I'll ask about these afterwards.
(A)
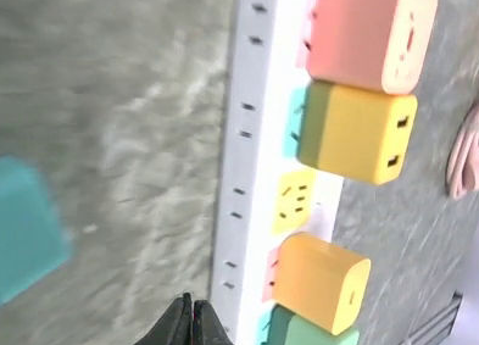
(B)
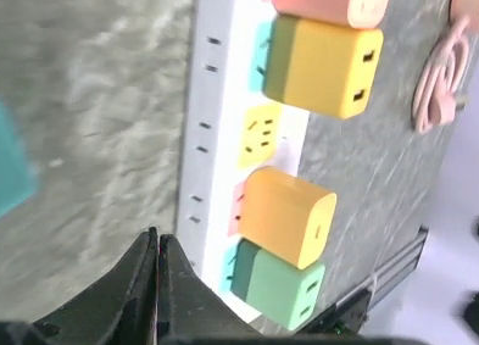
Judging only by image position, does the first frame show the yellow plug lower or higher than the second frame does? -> Lower
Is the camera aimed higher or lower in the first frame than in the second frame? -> Higher
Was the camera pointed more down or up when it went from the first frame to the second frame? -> Down
